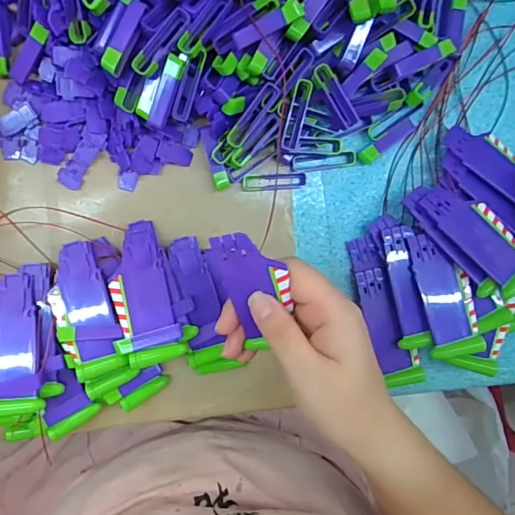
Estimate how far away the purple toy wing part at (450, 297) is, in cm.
32.5
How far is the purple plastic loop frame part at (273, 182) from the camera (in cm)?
33.1
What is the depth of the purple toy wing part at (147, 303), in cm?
31.3
